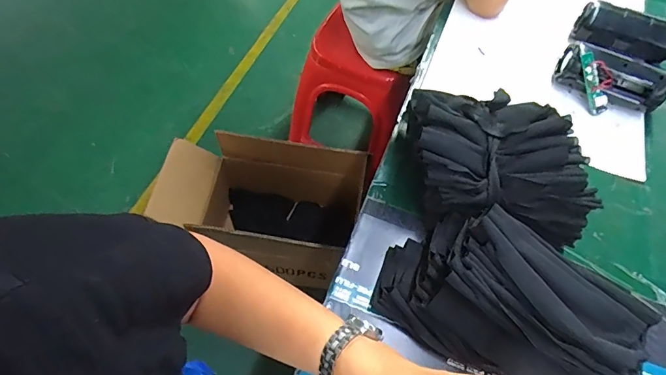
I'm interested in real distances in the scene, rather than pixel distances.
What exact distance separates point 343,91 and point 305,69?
11.3 centimetres

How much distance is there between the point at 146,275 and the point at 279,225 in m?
1.076

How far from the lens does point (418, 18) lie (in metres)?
0.873

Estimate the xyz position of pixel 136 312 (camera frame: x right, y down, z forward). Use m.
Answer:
(-0.106, 0.067, 0.224)

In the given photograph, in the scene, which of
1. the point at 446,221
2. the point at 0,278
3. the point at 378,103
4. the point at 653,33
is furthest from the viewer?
the point at 378,103

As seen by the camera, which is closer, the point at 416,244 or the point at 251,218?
the point at 416,244

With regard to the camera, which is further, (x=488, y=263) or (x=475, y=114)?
(x=475, y=114)

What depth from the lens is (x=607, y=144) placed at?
0.587 metres

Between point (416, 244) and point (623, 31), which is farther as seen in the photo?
point (623, 31)

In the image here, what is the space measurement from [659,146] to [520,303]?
1.274 feet

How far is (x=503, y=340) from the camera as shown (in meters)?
0.395

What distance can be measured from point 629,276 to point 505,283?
0.224m

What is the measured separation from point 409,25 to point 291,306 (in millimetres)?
729

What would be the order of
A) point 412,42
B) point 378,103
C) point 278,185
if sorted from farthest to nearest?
point 278,185
point 378,103
point 412,42

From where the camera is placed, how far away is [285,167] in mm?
1122

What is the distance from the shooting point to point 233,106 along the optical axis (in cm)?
144.0

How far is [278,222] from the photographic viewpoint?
131.6 cm

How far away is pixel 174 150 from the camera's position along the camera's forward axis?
1021 mm

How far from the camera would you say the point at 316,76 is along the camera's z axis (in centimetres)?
107.1

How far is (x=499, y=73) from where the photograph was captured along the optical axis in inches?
25.35

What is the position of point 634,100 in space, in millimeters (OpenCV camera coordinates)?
(420, -120, 581)

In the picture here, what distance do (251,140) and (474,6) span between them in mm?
574

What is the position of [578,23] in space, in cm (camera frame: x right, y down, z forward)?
(39.4, -26.2, 66.9)
